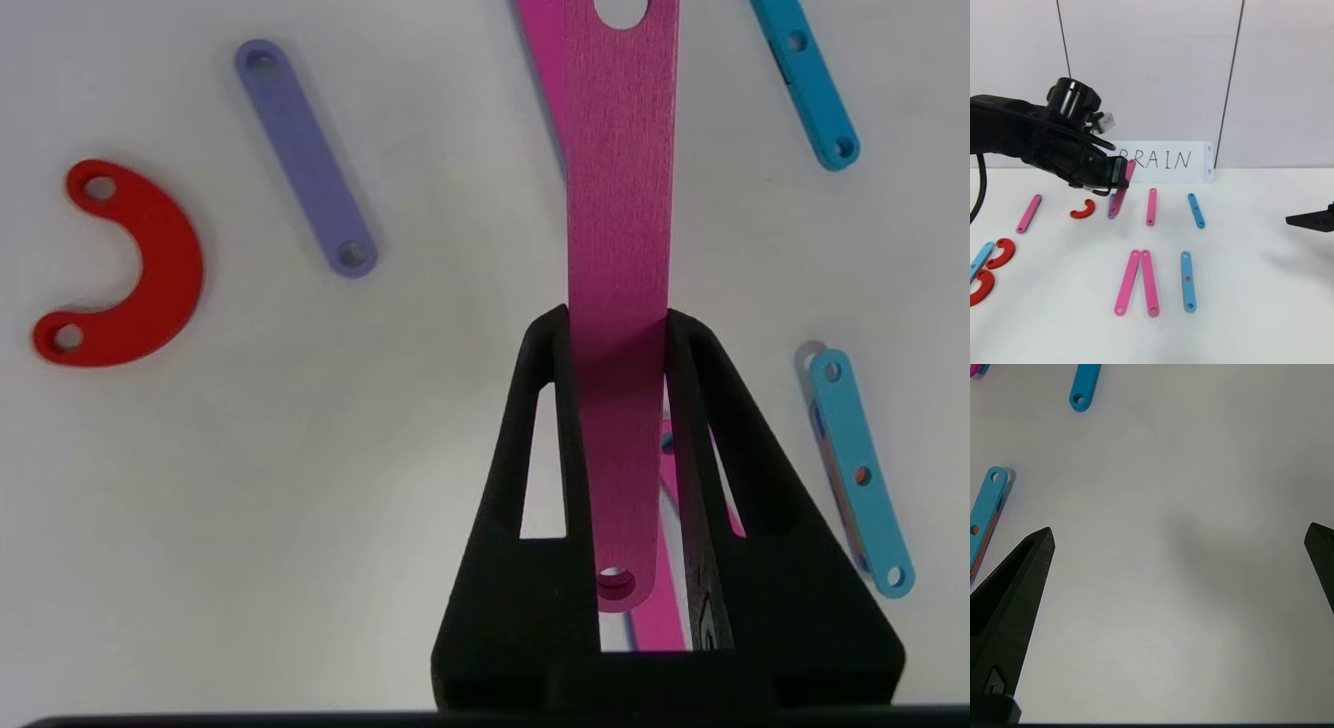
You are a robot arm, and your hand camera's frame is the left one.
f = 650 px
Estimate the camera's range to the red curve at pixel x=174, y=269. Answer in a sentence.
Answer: The red curve at pixel x=174, y=269 sits 222 mm from the camera.
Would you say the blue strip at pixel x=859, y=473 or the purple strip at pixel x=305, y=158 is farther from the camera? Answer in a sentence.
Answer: From the camera's viewpoint, the farther of the blue strip at pixel x=859, y=473 and the purple strip at pixel x=305, y=158 is the blue strip.
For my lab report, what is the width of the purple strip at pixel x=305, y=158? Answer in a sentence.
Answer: To fit around the purple strip at pixel x=305, y=158, the fingers should spread 18 mm.
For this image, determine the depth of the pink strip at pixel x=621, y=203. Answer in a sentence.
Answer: Seen from the camera, the pink strip at pixel x=621, y=203 lies at a depth of 117 mm.
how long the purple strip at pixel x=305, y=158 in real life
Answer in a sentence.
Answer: The span of the purple strip at pixel x=305, y=158 along its longest direction is 91 mm.
